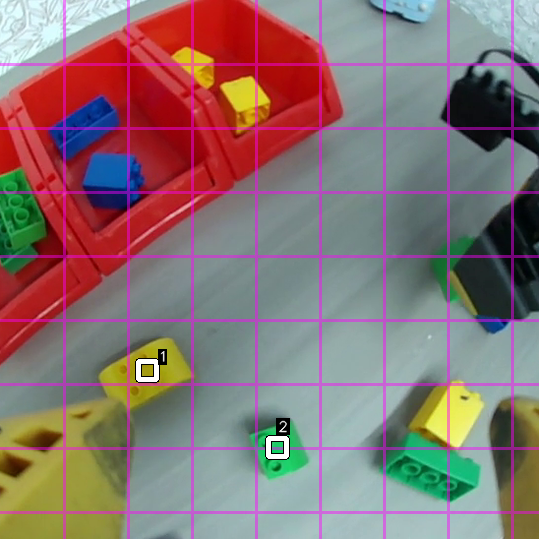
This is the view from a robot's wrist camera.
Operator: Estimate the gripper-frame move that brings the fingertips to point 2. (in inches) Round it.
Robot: left: 1 in, then down: 5 in, then forward: 3 in
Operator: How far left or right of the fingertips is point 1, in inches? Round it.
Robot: left: 4 in
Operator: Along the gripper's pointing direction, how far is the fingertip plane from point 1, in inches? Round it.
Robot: 5 in
